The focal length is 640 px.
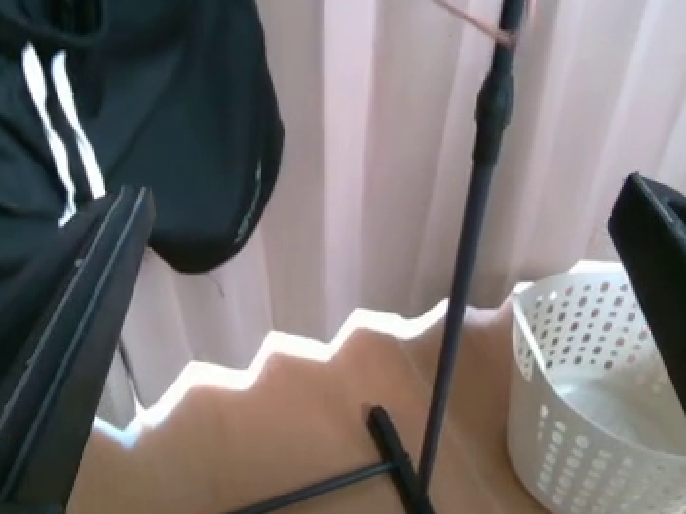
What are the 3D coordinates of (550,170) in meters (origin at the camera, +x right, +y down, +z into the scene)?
(0.400, -0.170, 1.241)

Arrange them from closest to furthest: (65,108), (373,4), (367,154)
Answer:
(65,108), (373,4), (367,154)

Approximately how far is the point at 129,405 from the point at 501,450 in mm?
701

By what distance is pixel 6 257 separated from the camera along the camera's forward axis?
422 mm

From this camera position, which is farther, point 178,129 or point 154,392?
point 154,392

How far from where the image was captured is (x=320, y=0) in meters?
0.856

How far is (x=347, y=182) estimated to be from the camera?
1.099 m

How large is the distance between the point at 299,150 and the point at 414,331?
56.3cm

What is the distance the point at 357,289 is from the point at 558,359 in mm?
416

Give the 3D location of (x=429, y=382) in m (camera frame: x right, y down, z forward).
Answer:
(0.174, 0.255, 1.323)

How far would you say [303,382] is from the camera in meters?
1.314

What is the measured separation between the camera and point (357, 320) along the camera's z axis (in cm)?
138.5

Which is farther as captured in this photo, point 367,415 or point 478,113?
point 367,415

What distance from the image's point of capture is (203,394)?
128.7 cm

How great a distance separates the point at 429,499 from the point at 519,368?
0.291 m

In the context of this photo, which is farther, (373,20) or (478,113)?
(373,20)

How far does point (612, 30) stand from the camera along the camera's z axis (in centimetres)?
105.8

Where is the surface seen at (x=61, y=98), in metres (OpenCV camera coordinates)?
(-0.185, -0.104, 0.409)

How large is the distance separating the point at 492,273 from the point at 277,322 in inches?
18.52

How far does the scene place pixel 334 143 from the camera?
101.5cm

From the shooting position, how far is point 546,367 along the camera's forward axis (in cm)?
127.3

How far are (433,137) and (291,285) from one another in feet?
1.270

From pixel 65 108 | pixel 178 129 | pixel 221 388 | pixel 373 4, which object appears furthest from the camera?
pixel 221 388
